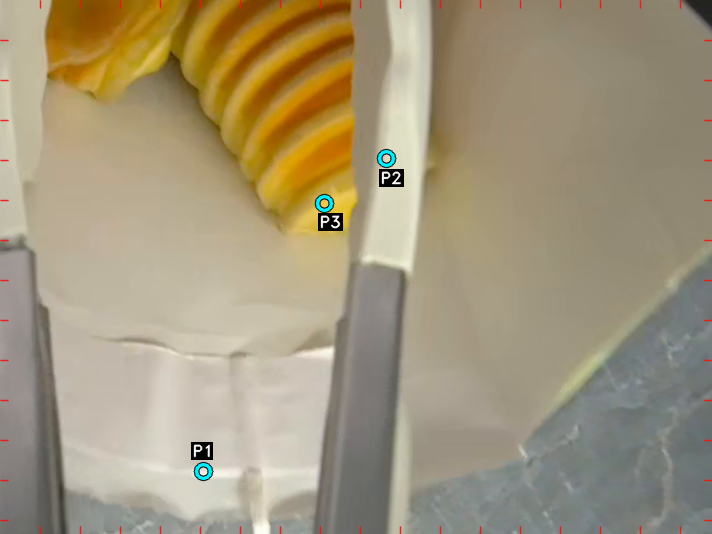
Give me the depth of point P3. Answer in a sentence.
The camera is 242 millimetres from point P3.

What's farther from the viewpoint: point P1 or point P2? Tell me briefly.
point P1

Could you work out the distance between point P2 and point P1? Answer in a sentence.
The distance is about 124 millimetres.

